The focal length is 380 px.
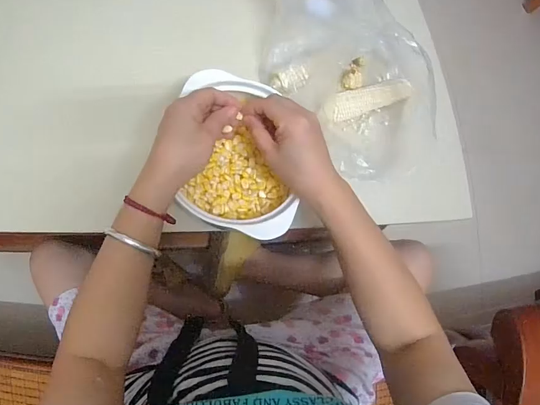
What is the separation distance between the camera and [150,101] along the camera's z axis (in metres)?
0.53

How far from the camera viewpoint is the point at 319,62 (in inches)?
21.82

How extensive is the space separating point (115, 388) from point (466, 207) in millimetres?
569

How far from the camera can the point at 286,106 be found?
15.06 inches

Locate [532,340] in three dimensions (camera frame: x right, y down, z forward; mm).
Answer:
(457, 231, 506)

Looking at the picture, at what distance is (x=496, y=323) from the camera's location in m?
0.57

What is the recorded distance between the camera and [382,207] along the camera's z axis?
0.55 meters

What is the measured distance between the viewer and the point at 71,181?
507mm

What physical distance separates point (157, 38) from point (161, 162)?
27.3 centimetres

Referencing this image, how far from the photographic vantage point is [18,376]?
0.55 m

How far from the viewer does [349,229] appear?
0.37m

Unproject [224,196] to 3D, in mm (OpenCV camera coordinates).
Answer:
(-52, -7, 436)

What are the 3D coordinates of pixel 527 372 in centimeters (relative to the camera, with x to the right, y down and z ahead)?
(43.3, 27.4, 47.4)

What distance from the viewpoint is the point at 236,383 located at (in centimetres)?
34.8
